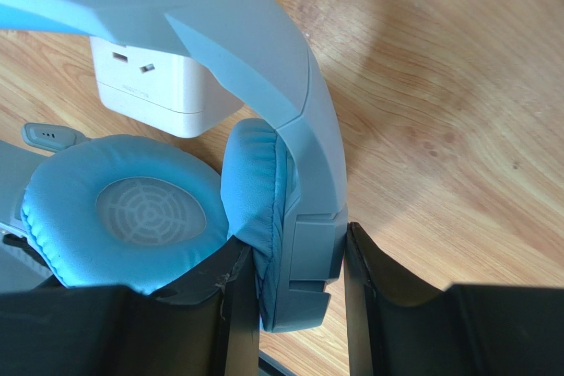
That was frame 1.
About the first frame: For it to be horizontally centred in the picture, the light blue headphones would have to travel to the right.
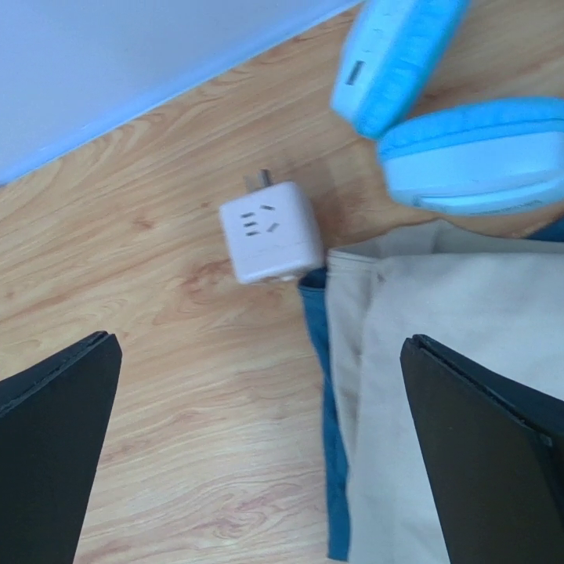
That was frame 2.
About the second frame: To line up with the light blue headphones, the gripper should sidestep right.
